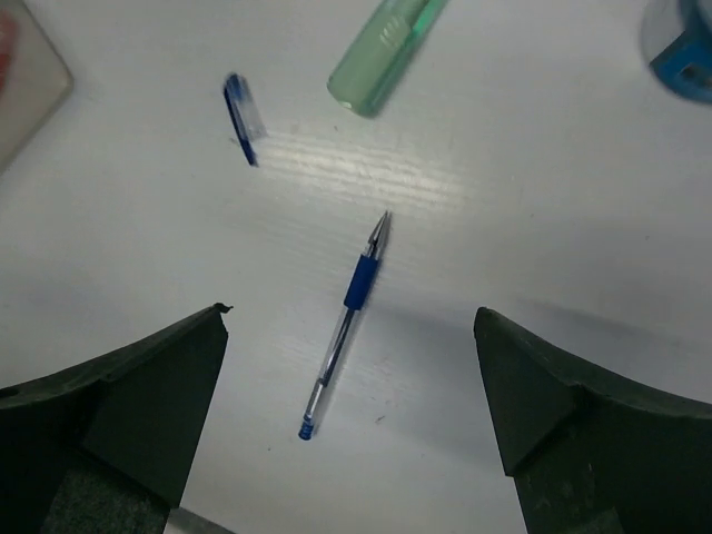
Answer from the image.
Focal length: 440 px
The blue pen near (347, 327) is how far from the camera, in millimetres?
240 millimetres.
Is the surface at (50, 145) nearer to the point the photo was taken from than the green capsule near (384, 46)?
No.
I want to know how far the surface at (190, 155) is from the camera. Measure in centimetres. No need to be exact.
26 centimetres.
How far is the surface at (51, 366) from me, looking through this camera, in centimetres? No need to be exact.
30 centimetres.
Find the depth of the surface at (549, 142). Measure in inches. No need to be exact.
8 inches.
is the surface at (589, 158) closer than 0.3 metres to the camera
Yes.
